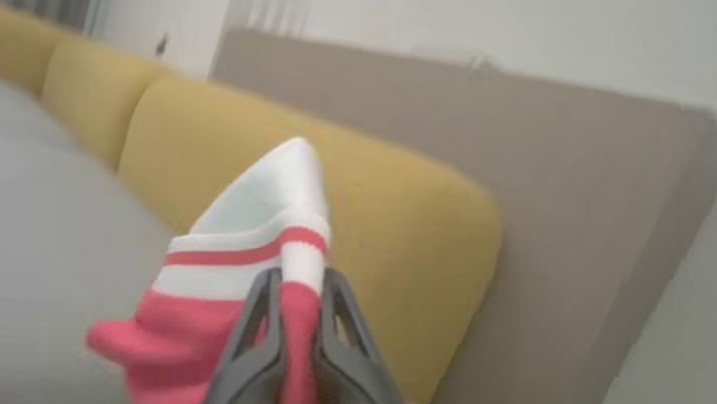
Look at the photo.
Input: If I'm looking through this camera, how far away is the spot at pixel (x=77, y=118)?
Output: Approx. 1.79 metres
Input: If I drew a straight line from the spot at pixel (x=505, y=53) to the spot at pixel (x=643, y=363), how long would it be?
Output: Approx. 0.79 metres
Input: How far is the spot at pixel (x=77, y=118) from the spot at pixel (x=383, y=69)?
Output: Approx. 1.25 metres
Input: Tell me how far into the scene the spot at pixel (x=350, y=35) sits, measured from the camera.
Output: Approx. 1.73 metres
Input: From this vantage point, how far off is the spot at pixel (x=643, y=363)?
Output: Approx. 0.98 metres
Input: The spot at pixel (x=452, y=263) — depth?
Output: Approx. 0.80 metres
